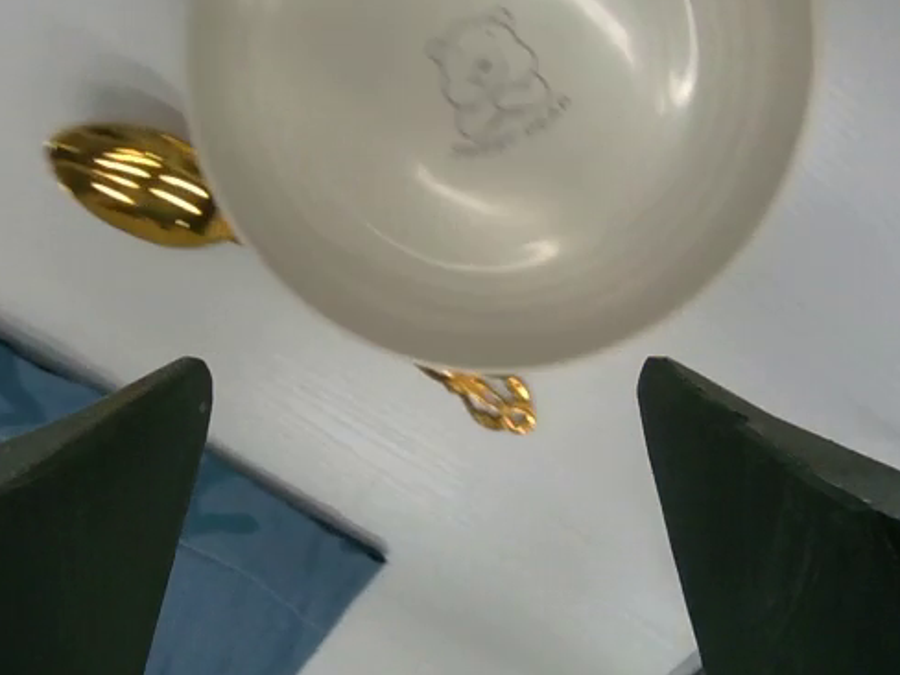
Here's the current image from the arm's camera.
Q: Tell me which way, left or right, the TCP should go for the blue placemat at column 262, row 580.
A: Left
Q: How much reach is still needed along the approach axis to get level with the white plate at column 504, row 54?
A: Approximately 5 inches
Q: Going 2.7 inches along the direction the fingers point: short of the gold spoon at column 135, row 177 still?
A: Yes
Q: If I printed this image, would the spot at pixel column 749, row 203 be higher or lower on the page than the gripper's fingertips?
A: Higher
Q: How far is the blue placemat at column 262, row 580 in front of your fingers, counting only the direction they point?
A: Approximately 1 inch
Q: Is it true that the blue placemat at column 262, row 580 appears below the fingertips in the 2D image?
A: Yes
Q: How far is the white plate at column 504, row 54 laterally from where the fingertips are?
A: 1 inch to the right
